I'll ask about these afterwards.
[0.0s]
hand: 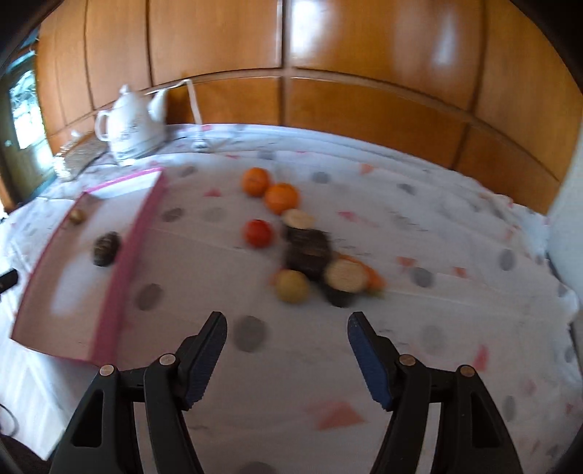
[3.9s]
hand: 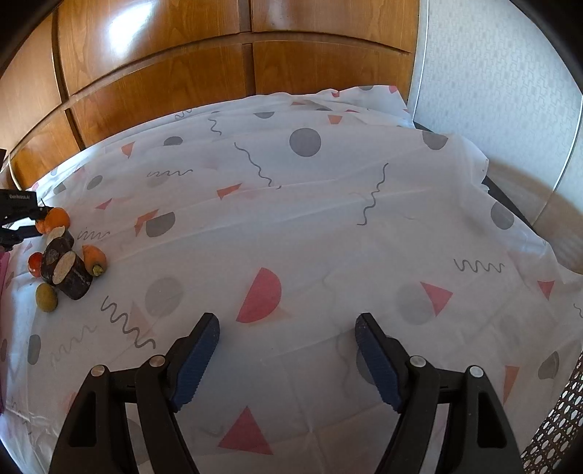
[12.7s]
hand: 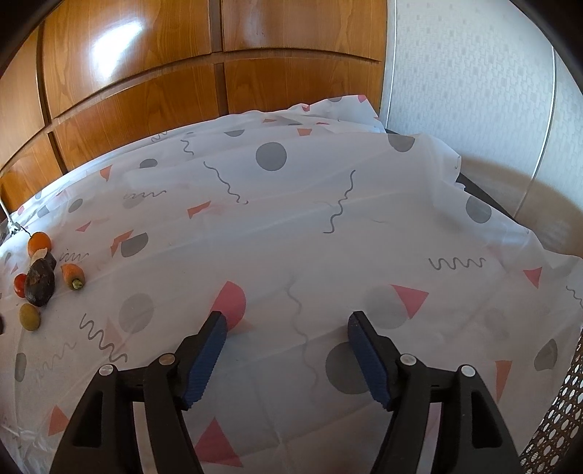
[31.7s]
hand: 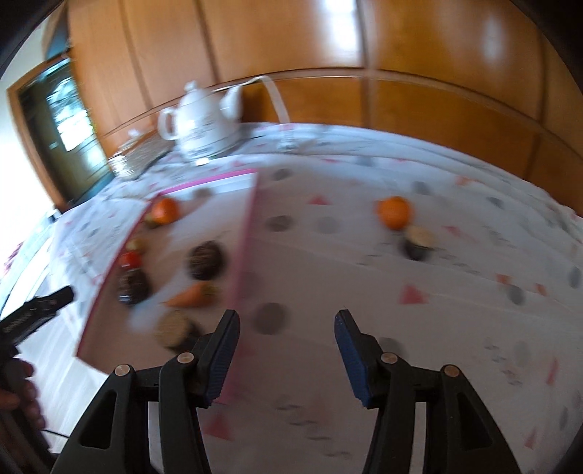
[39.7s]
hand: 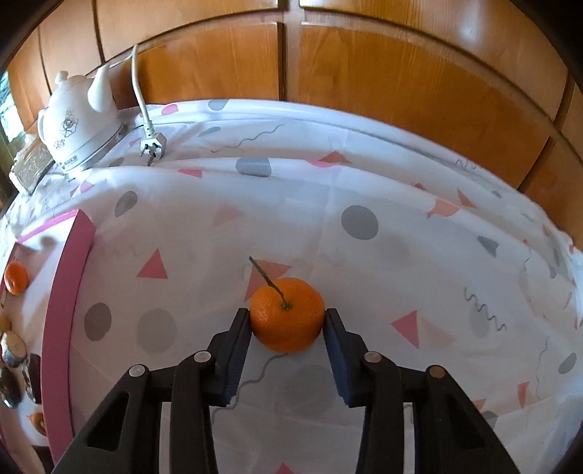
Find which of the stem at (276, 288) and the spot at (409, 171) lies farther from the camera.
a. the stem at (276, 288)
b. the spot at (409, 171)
b

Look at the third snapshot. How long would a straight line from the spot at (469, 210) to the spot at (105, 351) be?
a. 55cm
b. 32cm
b

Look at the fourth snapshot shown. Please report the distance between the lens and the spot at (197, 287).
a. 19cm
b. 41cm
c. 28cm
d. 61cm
a

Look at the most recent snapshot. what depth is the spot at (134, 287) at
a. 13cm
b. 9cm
a

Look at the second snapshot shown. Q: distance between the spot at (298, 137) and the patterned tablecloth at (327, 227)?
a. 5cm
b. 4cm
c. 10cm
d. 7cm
c

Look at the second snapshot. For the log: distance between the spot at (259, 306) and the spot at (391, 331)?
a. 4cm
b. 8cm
b

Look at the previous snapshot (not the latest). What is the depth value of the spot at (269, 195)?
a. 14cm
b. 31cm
b

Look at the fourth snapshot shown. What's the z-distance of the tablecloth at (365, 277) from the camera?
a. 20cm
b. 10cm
a

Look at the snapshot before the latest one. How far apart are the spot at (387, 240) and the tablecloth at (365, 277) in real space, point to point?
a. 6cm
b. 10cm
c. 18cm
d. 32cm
a

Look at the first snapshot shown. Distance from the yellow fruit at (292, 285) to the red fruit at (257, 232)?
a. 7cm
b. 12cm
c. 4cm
a

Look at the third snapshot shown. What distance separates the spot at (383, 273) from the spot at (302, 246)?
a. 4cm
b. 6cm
b

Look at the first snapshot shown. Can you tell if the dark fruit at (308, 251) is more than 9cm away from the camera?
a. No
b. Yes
b

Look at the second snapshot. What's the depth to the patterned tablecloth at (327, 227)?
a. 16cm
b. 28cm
a

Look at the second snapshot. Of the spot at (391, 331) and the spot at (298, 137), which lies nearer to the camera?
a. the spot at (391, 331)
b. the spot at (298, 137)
a

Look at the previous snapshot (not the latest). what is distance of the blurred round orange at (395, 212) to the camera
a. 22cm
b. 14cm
a

